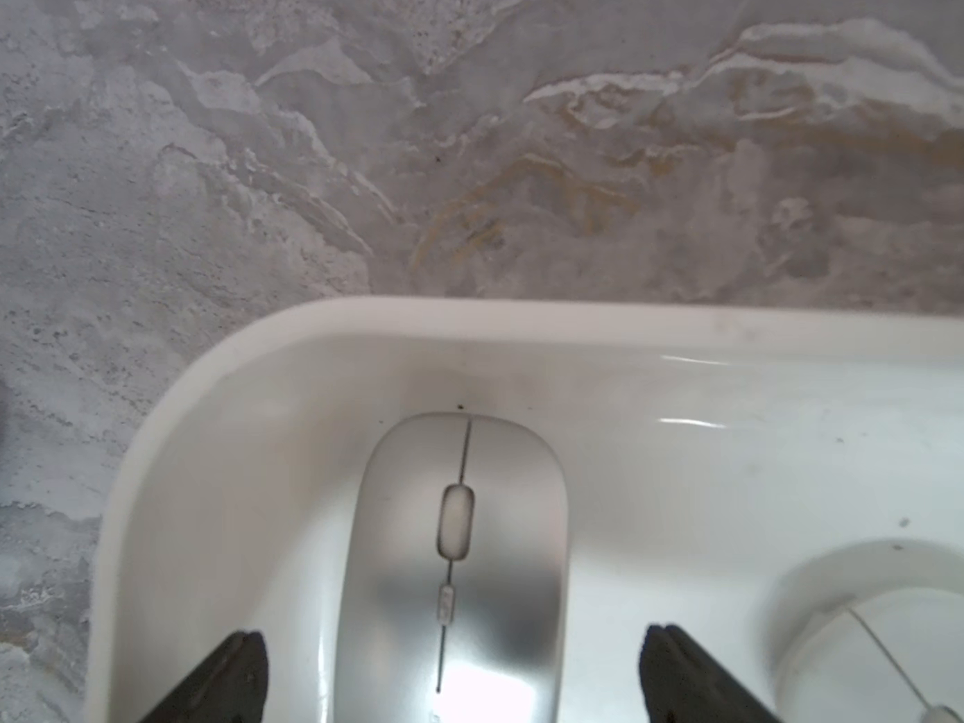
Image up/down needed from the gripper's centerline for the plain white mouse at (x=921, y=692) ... down
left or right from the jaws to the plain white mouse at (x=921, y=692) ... right
